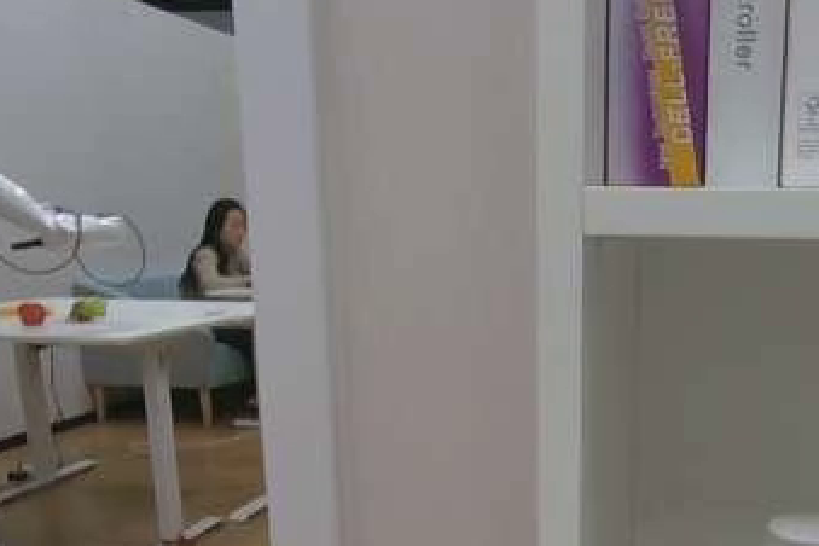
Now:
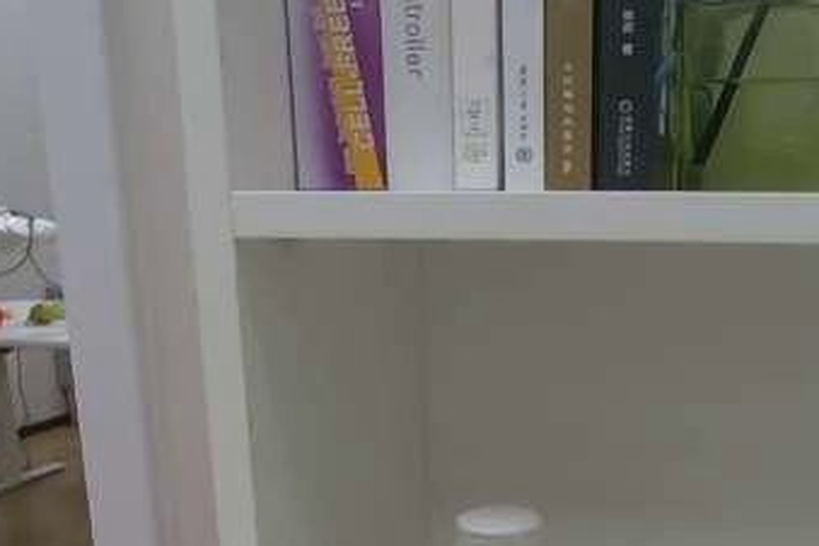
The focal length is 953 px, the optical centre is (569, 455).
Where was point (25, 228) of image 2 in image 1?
[73, 225]
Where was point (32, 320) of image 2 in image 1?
[74, 317]
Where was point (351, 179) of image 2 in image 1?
[665, 176]
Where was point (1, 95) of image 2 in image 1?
[29, 91]
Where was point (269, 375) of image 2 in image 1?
[589, 378]
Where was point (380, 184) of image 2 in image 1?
[697, 181]
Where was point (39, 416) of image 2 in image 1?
[70, 413]
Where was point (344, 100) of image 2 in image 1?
[663, 93]
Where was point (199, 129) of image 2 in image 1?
[556, 122]
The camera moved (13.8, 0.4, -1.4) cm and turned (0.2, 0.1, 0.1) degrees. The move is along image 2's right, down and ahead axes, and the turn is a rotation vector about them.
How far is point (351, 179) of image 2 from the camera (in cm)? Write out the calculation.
Match in image 1: (665, 176)
Lens distortion: small
With the camera's turn undone = (665, 176) rotated by (-0.2, -0.1, -0.1) degrees = (663, 179)
Parallax in x = 663 - 351 = 312 px
Pixels from centre = 663 - 569 = 94 px
Depth = (focal length · move right - pixels from centre · move ahead) / parallax = (953 · 13.8 - 94 · (-1.4)) / 312 = (13151.4 - (-131.6)) / 312 = 13283 / 312 = 42.6 cm
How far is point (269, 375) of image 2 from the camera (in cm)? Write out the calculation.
Match in image 1: (589, 378)
Lens distortion: small
With the camera's turn undone = (589, 378) rotated by (-0.2, -0.1, -0.1) degrees = (587, 381)
Parallax in x = 587 - 269 = 318 px
Pixels from centre = 587 - 569 = 18 px
Depth = (focal length · move right - pixels from centre · move ahead) / parallax = (953 · 13.8 - 18 · (-1.4)) / 318 = (13151.4 - (-25.2)) / 318 = 13176.6 / 318 = 41.4 cm
